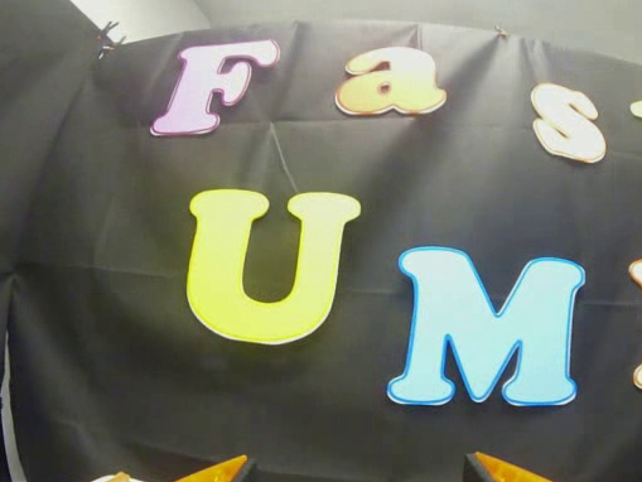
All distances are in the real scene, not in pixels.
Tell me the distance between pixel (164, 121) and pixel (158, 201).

24.5 centimetres.

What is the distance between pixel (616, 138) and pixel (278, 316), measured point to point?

83.7 centimetres.

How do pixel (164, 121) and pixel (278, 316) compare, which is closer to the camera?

Pixel (278, 316).

